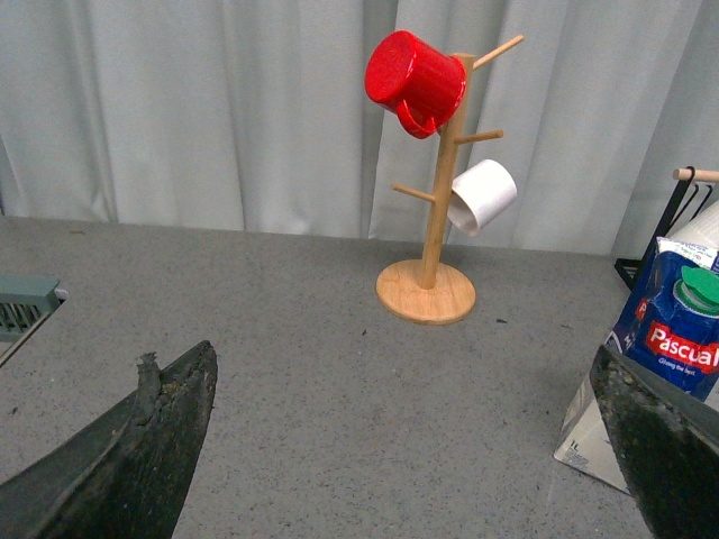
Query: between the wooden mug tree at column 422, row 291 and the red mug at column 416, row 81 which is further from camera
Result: wooden mug tree
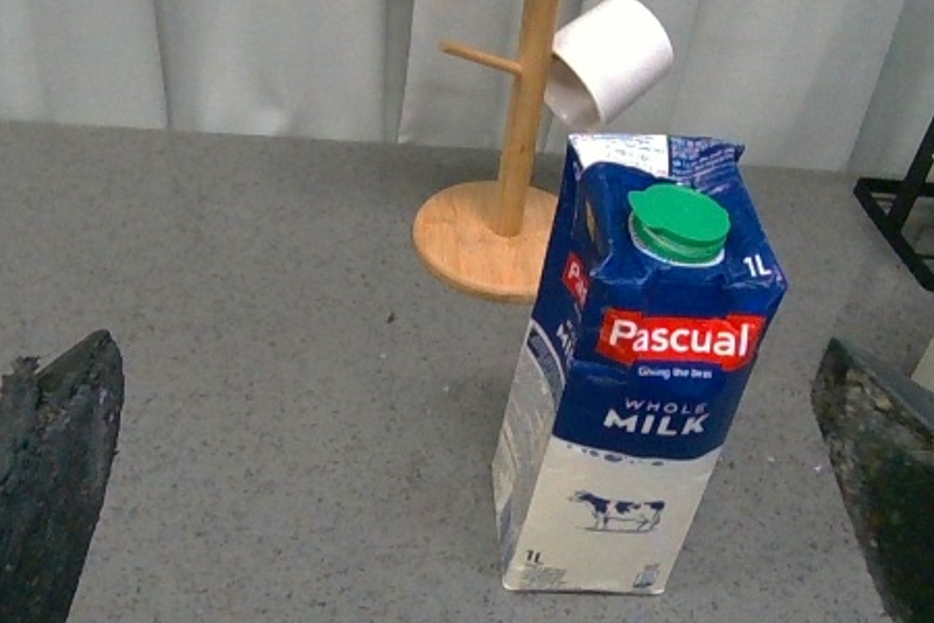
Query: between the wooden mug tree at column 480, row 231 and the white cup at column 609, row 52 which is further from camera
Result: wooden mug tree
